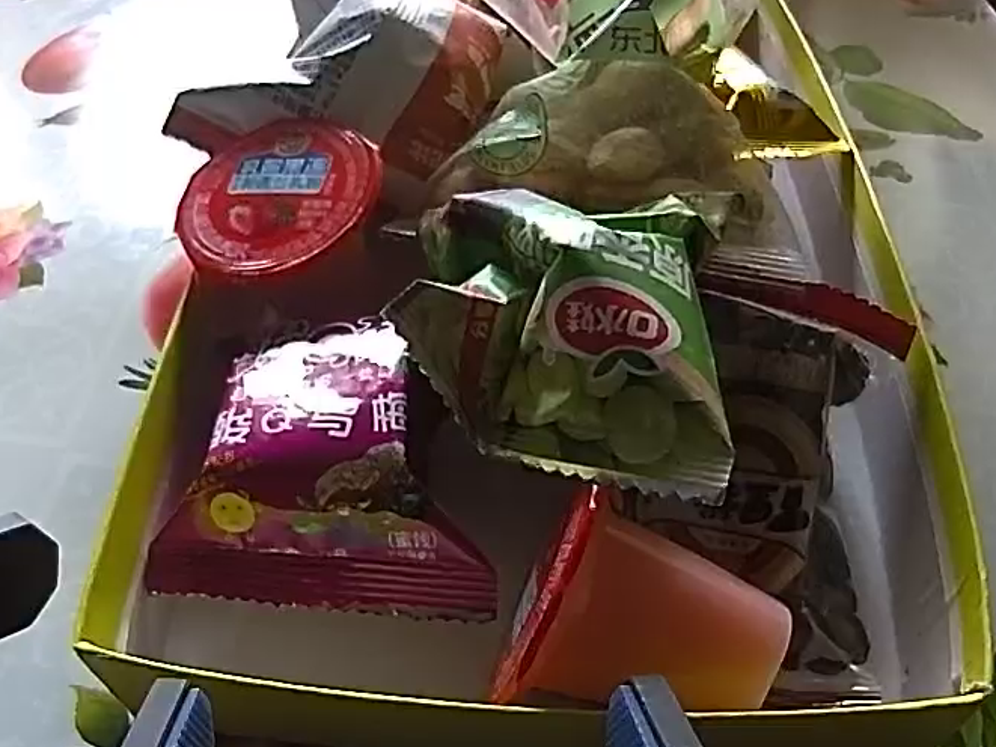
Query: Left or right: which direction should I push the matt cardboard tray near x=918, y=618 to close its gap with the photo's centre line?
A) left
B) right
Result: A) left
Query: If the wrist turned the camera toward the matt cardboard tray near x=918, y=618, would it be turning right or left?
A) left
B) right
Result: B) right
